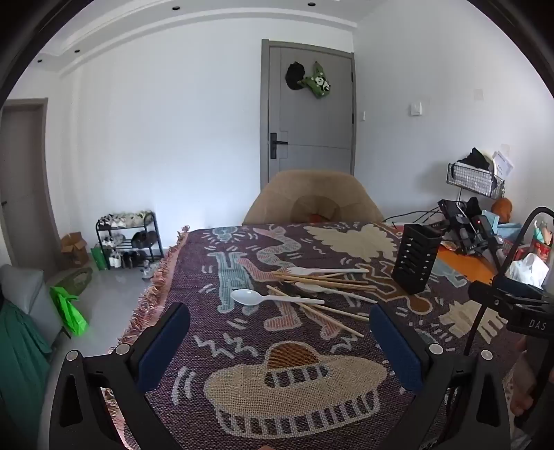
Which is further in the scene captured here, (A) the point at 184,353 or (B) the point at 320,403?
(A) the point at 184,353

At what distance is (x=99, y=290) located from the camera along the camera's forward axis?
1321mm

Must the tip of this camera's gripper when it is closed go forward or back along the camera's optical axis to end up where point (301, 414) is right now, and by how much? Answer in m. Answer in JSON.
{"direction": "forward", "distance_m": 0.043}

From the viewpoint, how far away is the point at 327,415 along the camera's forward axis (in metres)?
0.17

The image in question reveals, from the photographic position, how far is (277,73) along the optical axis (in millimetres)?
1406

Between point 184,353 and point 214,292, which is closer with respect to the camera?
point 184,353

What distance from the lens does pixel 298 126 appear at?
1.64m

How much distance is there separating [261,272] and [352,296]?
0.19 meters

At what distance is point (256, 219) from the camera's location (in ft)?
2.77

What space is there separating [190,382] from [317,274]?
31.3 cm

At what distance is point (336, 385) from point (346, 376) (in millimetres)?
20

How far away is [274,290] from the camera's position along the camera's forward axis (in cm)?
37.5

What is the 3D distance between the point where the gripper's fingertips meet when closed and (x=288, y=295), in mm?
240

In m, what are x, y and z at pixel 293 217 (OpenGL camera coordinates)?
(0.060, 0.094, -0.871)

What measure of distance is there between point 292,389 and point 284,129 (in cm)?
181.9

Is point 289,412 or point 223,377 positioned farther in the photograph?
point 223,377

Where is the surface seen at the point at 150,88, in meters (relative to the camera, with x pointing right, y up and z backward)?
(-1.123, 1.341, -1.255)

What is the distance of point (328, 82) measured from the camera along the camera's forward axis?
1.48 metres

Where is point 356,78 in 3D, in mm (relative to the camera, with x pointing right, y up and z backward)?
(727, 1515, -1458)

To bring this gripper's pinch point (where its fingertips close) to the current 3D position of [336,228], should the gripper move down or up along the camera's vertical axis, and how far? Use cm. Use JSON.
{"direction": "up", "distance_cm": 7.5}

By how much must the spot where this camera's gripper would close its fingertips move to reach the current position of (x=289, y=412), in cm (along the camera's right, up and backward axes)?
(1.2, -15.2, -4.5)

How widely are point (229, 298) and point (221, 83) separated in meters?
1.79

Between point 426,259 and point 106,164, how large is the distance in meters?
2.35

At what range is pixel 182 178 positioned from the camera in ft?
5.49

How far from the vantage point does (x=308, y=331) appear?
0.946ft

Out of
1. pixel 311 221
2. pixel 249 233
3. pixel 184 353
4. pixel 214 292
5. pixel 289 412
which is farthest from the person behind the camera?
pixel 311 221

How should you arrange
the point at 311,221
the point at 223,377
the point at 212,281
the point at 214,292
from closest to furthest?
the point at 223,377 < the point at 214,292 < the point at 212,281 < the point at 311,221
